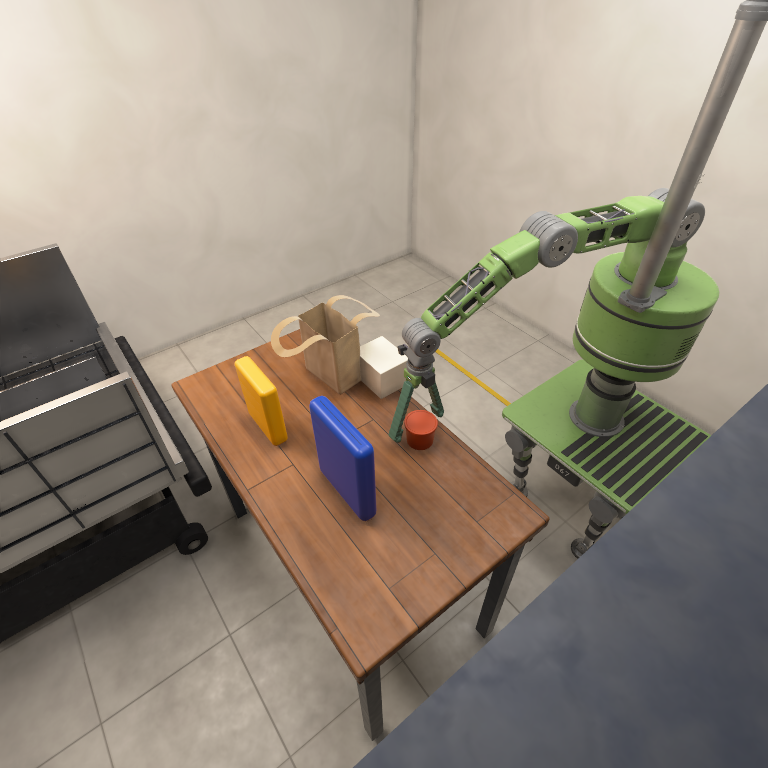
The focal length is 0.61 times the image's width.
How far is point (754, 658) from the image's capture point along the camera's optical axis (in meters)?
0.283

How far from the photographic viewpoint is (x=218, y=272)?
9.648 feet

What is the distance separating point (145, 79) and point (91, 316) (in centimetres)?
110.9

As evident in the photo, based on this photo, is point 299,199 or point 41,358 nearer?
point 41,358

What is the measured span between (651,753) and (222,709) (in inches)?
68.82

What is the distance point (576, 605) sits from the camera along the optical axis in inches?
12.08

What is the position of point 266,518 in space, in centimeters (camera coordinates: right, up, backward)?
(-30.1, -34.4, -123.6)

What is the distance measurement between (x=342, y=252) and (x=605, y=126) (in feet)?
5.924

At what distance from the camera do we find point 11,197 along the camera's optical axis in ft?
7.025

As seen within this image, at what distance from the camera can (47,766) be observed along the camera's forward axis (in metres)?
1.495

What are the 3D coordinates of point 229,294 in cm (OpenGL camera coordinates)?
(-98.2, 56.9, -306.9)

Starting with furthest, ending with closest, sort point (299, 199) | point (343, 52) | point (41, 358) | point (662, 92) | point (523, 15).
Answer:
point (299, 199) > point (343, 52) > point (523, 15) > point (41, 358) > point (662, 92)

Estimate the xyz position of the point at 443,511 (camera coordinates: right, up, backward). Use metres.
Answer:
(0.153, -0.329, -1.245)

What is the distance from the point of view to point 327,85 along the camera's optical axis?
2.723 meters

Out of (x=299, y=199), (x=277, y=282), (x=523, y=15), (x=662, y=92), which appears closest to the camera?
(x=662, y=92)

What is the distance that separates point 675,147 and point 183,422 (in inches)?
103.44

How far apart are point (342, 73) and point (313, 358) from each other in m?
2.044

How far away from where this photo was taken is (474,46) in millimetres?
2601

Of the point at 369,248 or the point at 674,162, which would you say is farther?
the point at 369,248

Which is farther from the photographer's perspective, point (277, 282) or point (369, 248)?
point (369, 248)

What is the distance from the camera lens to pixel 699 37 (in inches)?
71.45

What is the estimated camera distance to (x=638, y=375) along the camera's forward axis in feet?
4.778

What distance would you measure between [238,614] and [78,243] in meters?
1.931
